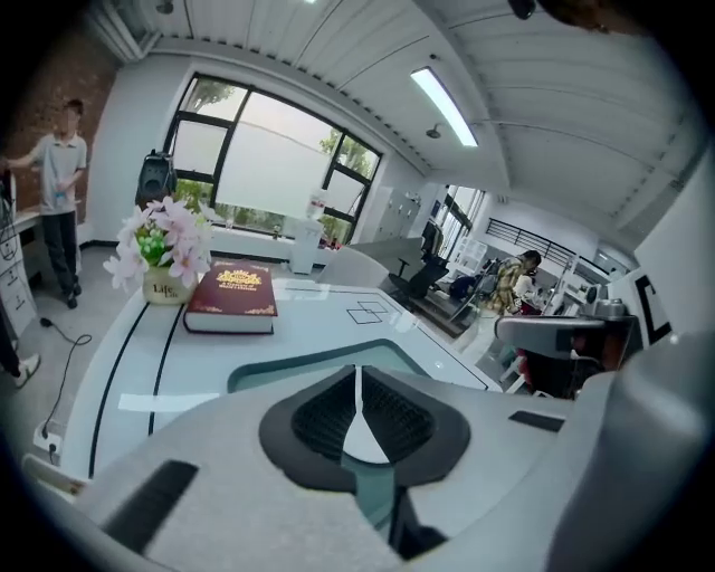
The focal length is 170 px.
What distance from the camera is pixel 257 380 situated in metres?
0.201

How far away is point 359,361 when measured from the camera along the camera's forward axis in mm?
315

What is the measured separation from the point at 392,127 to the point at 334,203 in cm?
178.8

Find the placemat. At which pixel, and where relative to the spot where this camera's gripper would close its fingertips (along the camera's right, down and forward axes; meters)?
[301, 363], offset (-0.102, 0.081, 0.147)

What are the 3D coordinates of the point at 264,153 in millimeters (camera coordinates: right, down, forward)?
(-1416, -1971, 1990)

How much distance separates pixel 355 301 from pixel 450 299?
3.537 m

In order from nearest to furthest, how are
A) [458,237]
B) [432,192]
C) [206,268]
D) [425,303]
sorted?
[206,268]
[425,303]
[432,192]
[458,237]

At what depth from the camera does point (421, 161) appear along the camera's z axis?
3.101 meters

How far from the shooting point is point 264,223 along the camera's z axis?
2.520 m

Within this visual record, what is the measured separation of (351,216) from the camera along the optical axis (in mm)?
3355

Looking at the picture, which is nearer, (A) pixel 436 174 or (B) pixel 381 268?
(B) pixel 381 268

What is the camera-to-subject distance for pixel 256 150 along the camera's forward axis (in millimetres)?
1906

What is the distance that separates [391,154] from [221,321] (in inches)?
146.69

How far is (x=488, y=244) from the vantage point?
487.2 centimetres

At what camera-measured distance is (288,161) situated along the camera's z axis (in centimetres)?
224.2

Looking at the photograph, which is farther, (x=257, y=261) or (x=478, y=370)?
(x=257, y=261)

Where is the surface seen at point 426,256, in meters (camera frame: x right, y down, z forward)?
(1.687, -0.659, 3.947)

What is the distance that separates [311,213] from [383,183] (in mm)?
1689
